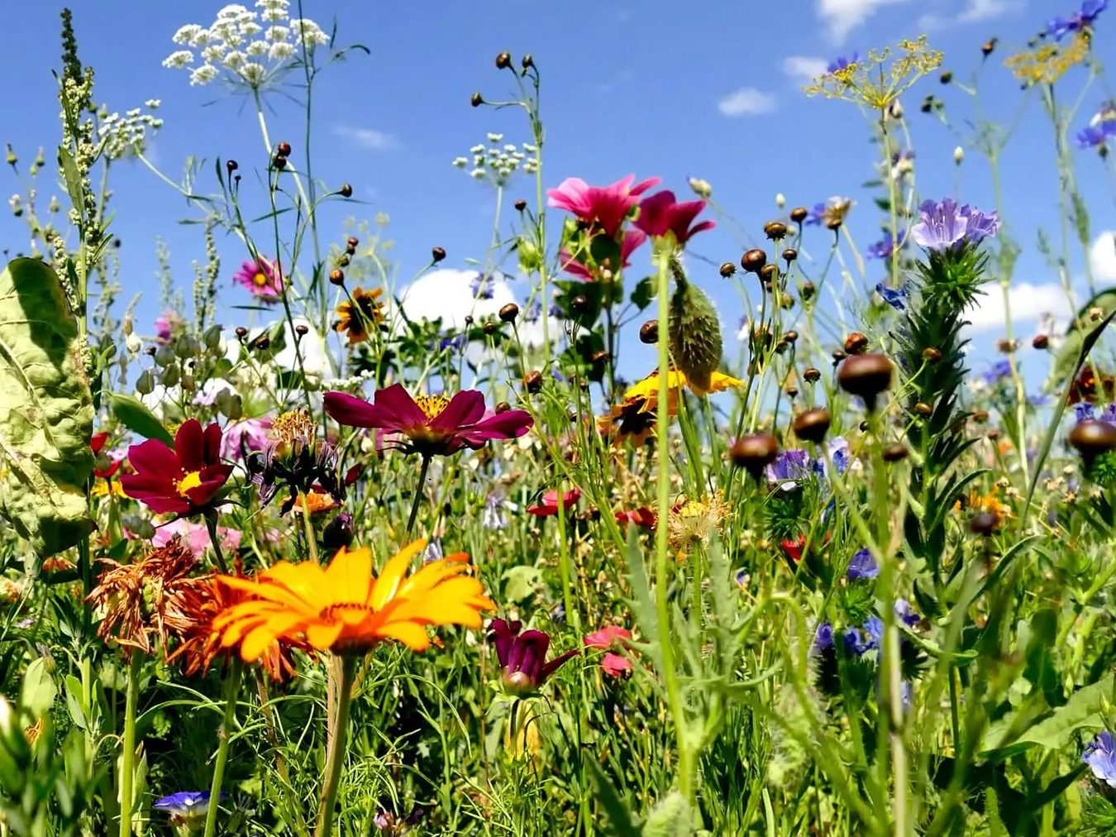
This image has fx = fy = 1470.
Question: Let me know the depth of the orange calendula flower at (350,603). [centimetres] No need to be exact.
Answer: The orange calendula flower at (350,603) sits about 33 centimetres away.

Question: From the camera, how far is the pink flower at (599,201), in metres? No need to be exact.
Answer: Around 0.55 metres.

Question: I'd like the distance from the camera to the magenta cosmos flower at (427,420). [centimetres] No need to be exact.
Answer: That's 42 centimetres.

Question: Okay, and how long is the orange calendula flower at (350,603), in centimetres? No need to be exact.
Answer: Roughly 6 centimetres at its longest.

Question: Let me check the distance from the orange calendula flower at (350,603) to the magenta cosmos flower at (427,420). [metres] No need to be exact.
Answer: Approximately 0.10 metres.

